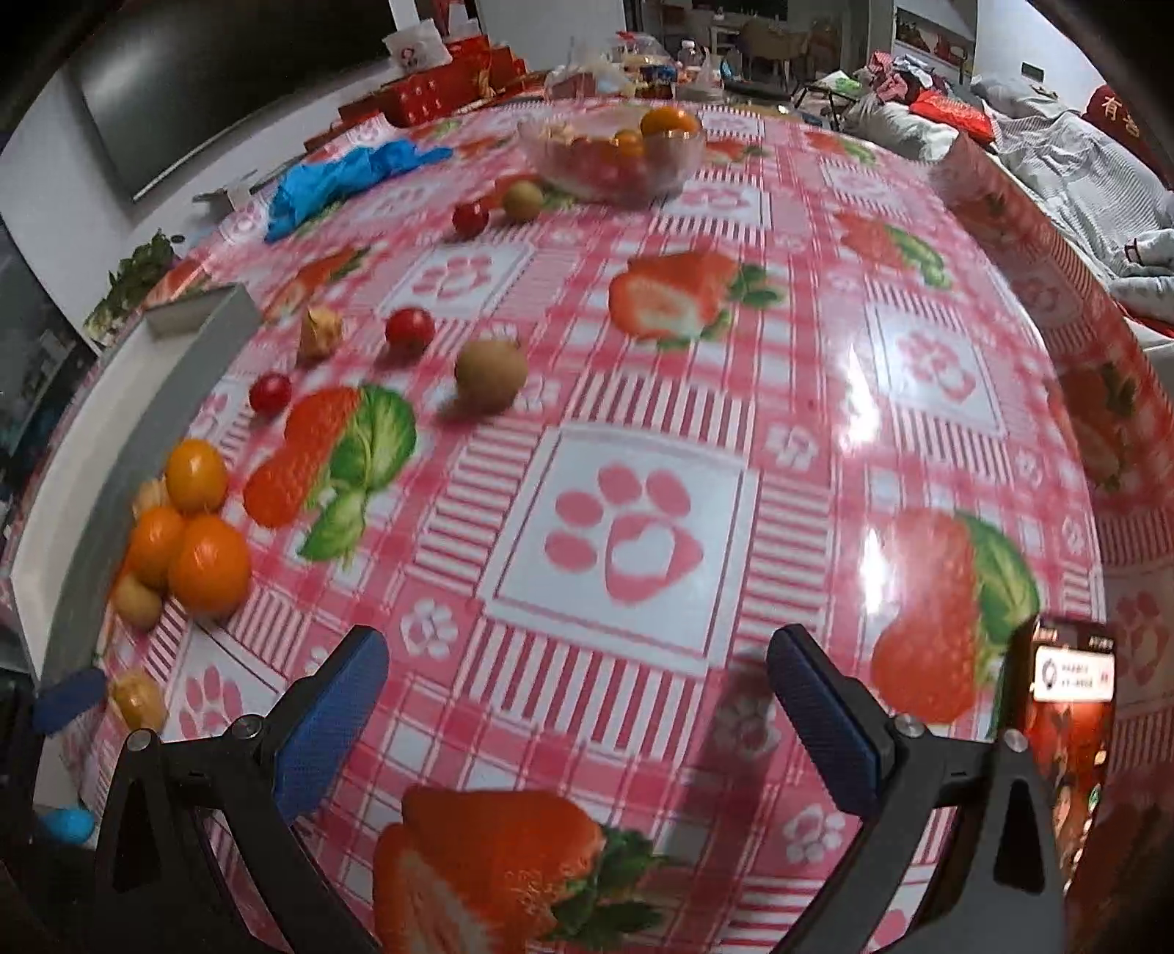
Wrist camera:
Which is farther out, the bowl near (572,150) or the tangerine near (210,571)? The more distant is the bowl.
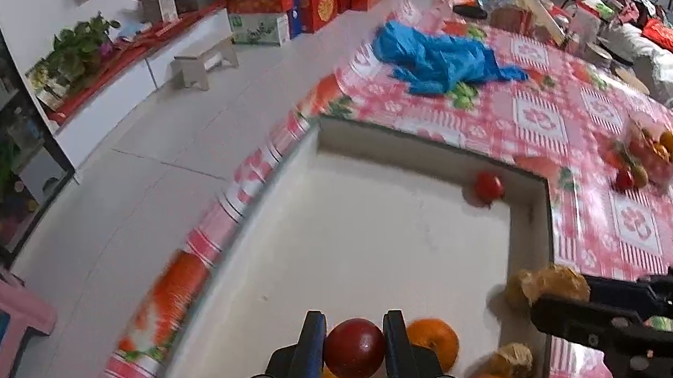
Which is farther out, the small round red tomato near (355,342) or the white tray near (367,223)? The more distant is the white tray.
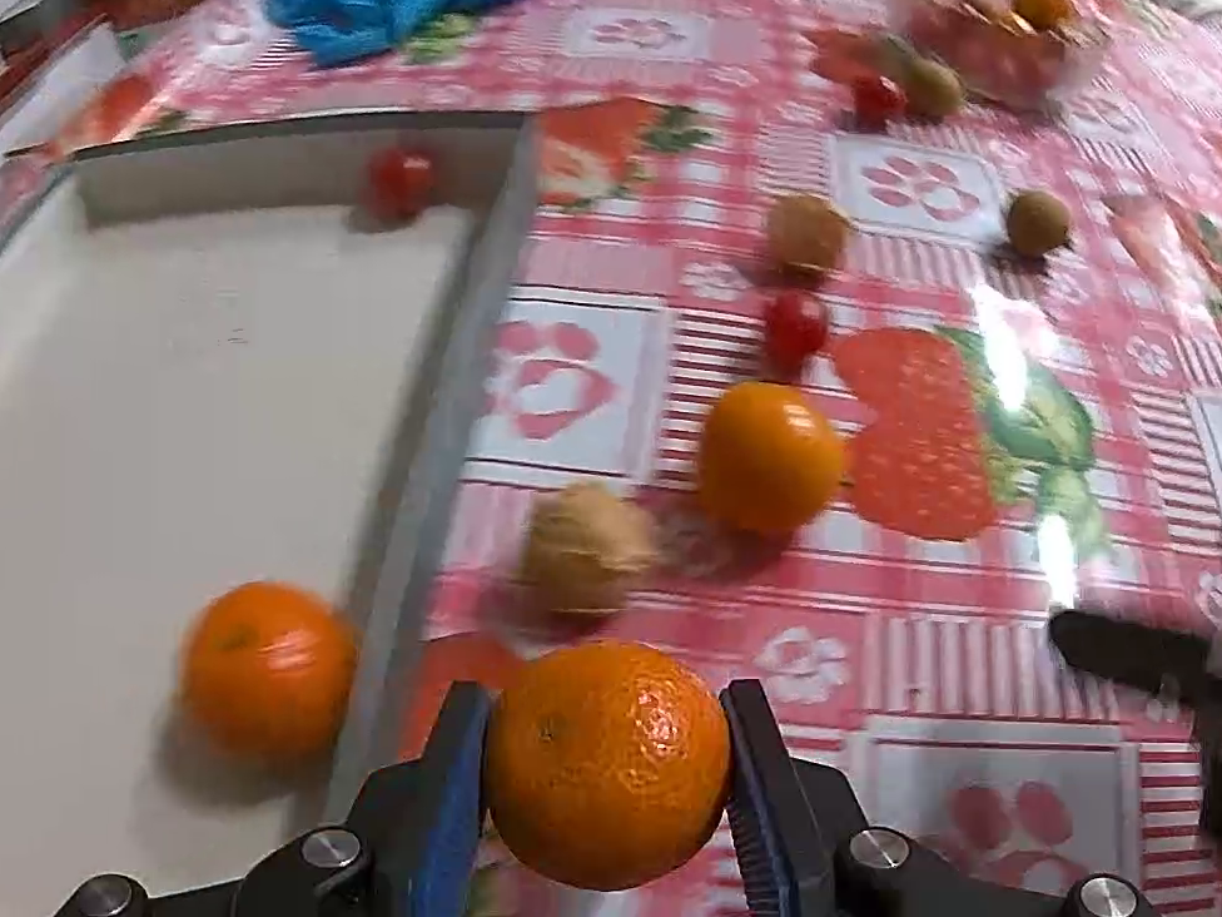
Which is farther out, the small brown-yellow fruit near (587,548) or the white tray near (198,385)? The more distant is the white tray.
